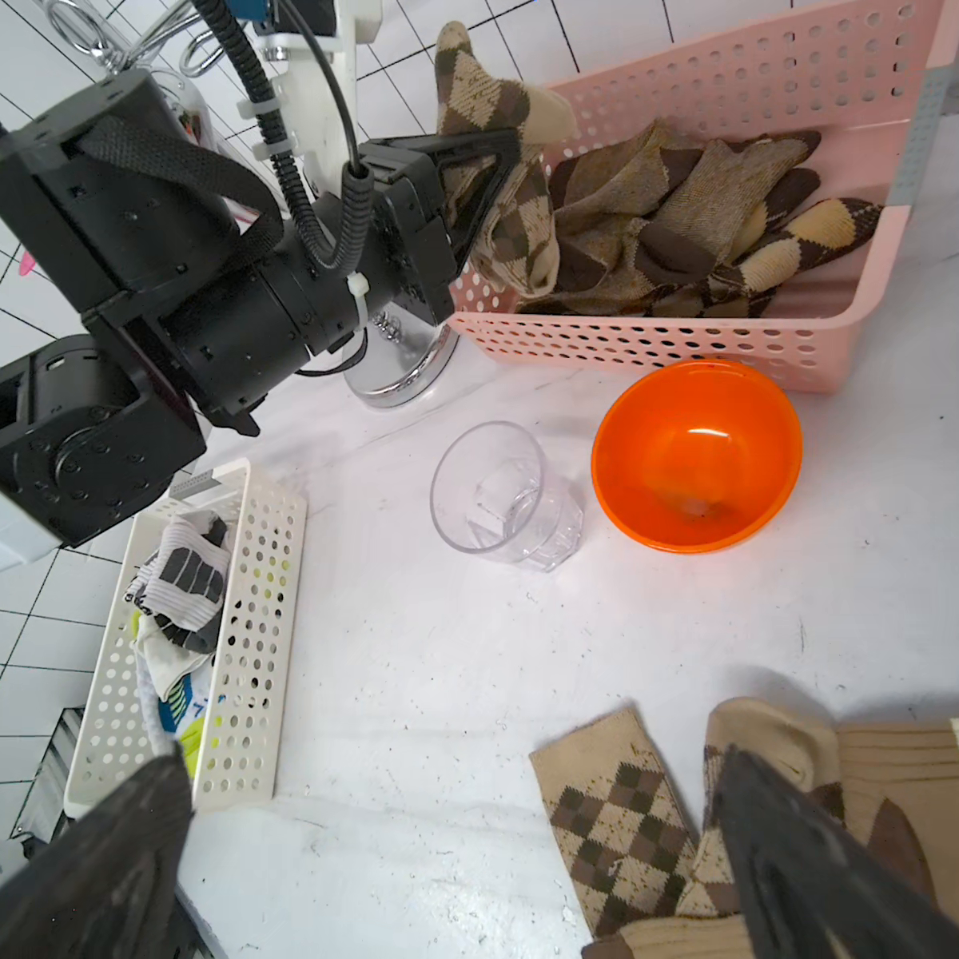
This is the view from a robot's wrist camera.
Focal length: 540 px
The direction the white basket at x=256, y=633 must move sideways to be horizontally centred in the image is right.
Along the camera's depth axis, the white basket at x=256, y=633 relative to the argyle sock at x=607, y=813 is farther.
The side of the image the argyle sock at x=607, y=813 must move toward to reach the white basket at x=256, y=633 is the left.
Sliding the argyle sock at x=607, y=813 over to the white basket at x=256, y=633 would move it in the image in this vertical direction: up.
